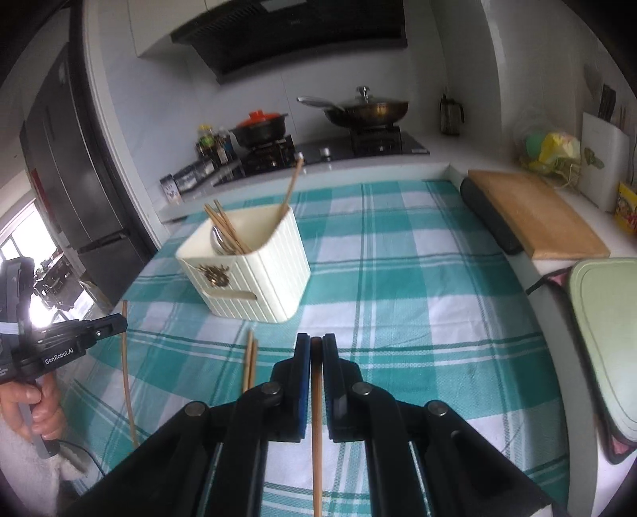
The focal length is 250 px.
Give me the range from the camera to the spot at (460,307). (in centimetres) 29.1 centimetres.
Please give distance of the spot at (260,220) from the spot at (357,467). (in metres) My estimate is 0.360 metres.
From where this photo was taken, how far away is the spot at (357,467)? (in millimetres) Somewhere near 181 millimetres.
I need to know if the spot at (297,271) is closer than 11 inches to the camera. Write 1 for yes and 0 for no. 0
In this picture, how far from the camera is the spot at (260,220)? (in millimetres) Its depth is about 375 millimetres.
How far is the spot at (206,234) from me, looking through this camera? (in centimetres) Depth: 37.3 centimetres.
